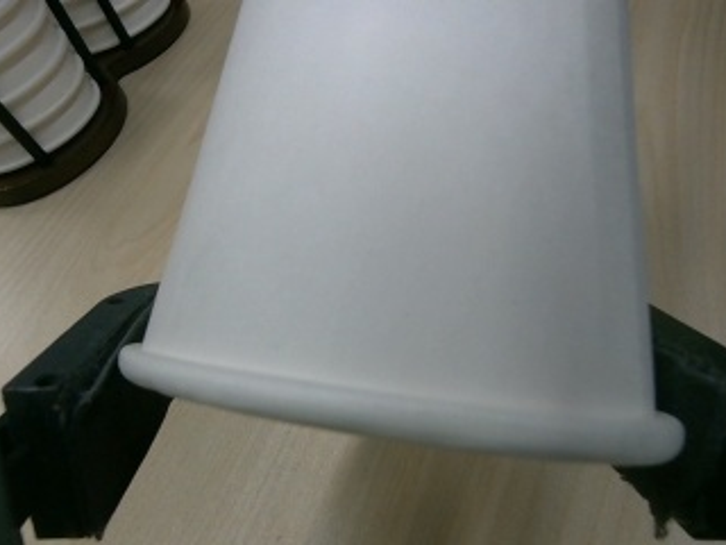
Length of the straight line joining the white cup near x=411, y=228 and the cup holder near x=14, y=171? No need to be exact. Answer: 26 centimetres
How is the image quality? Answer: The picture is somewhat soft and grainy, with dim, uneven lighting.
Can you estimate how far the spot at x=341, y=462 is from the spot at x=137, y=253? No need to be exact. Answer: 13 centimetres
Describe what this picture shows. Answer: A dark gripper is around a smooth white cup with a rolled rim above a light wood-grain surface, with stacked white ribbed items in a dark holder in the upper left corner.
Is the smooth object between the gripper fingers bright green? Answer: No, it's white.
